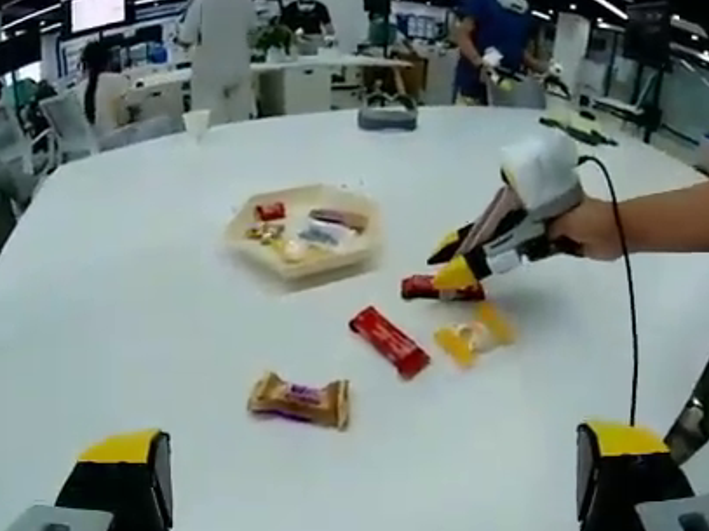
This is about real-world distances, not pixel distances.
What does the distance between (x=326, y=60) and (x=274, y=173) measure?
2660 millimetres

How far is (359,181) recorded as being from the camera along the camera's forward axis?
0.66 metres

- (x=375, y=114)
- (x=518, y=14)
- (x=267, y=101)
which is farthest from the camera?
(x=267, y=101)

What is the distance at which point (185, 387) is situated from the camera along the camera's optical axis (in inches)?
11.80

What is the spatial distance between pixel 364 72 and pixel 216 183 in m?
3.76

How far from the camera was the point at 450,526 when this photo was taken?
20.8 cm

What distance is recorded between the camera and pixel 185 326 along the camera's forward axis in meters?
0.36

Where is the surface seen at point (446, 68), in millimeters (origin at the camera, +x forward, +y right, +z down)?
(4315, 1215, -2624)

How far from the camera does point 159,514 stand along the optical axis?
66 mm

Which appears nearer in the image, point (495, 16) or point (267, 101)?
point (495, 16)

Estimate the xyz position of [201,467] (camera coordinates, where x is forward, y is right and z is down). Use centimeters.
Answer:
(23.9, -12.1, 15.7)

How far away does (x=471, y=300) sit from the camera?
0.41 m

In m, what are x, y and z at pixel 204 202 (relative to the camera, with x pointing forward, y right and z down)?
(0.589, -0.257, -0.106)

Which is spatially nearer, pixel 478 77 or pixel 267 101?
pixel 478 77

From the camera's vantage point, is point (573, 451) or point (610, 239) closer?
point (573, 451)

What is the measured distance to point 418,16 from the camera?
4.84 meters

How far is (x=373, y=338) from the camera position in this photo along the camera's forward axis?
0.34 m

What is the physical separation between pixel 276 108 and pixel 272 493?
2.99 m

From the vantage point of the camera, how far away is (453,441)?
26.7cm

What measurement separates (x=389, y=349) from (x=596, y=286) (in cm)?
32.0

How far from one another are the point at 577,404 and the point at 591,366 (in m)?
0.06

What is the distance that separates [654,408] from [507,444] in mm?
183

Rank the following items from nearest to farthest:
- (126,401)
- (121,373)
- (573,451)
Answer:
(573,451)
(126,401)
(121,373)
